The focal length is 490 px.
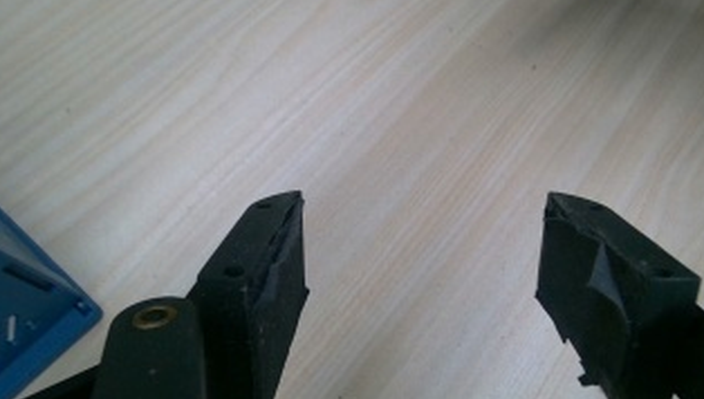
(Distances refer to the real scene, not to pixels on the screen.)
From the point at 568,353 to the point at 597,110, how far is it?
0.115 m

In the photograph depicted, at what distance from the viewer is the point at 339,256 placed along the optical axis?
186mm

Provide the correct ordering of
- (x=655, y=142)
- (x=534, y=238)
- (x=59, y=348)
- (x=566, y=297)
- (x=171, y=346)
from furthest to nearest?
(x=655, y=142) > (x=534, y=238) > (x=59, y=348) > (x=566, y=297) > (x=171, y=346)

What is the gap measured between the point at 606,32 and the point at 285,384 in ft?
0.745

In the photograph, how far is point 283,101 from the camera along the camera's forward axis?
0.216m

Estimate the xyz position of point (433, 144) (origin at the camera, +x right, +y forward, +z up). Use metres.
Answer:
(0.036, 0.210, 0.024)

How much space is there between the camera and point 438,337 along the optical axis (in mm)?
175

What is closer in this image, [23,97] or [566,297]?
[566,297]

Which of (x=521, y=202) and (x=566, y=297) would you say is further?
(x=521, y=202)

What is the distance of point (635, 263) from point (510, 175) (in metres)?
0.137

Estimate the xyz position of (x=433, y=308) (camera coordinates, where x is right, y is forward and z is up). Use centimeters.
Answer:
(3.1, 17.9, -4.0)

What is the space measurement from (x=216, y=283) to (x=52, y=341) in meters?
0.126

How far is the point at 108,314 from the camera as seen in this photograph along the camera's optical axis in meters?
0.174

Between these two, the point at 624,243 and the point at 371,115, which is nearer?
the point at 624,243

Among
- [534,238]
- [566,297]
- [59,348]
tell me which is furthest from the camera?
[534,238]

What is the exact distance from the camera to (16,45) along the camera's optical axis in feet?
0.732

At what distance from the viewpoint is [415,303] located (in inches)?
7.08

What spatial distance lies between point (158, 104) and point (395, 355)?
0.143m

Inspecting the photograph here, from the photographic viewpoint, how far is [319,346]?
0.172 meters

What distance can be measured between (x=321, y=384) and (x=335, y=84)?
0.419 feet

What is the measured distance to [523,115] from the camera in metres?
0.218

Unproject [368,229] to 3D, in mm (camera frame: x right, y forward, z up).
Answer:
(7, 192, -12)

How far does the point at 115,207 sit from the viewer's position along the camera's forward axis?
7.55 inches
